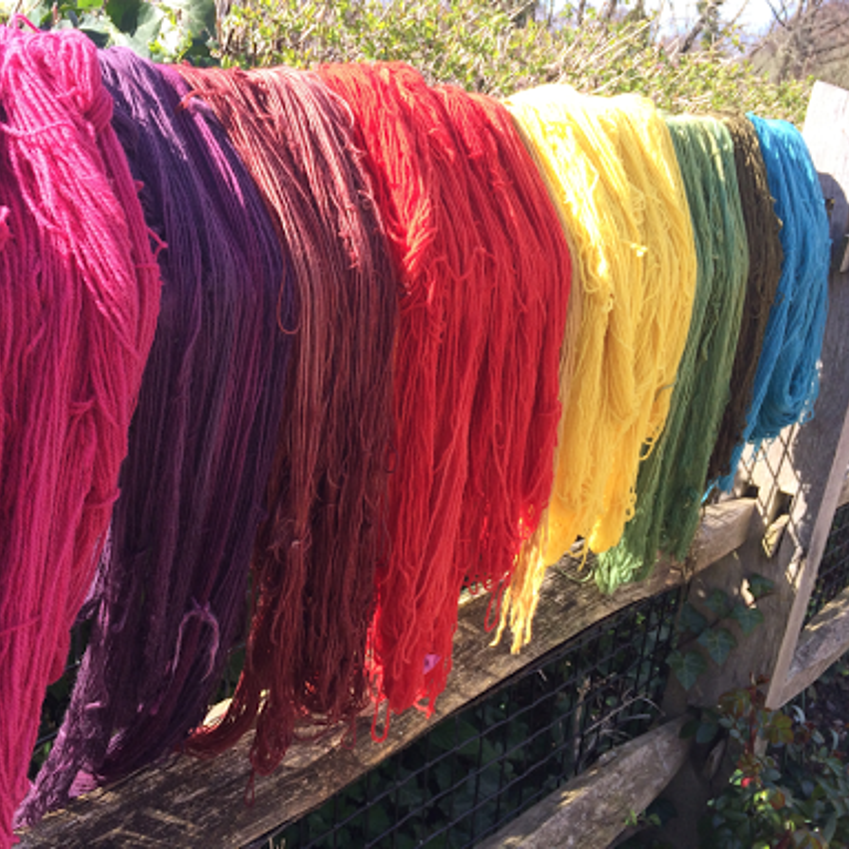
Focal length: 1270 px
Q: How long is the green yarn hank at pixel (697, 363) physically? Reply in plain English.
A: From one end to the other, the green yarn hank at pixel (697, 363) is roughly 0.60 m.
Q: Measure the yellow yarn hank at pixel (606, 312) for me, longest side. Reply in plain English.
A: The longest visible dimension of the yellow yarn hank at pixel (606, 312) is 0.67 m.
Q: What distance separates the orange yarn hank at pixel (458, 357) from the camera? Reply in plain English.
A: The orange yarn hank at pixel (458, 357) appears at a camera distance of 1.30 m.
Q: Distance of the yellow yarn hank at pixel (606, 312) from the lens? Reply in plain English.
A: In camera coordinates, the yellow yarn hank at pixel (606, 312) has a depth of 1.43 m.
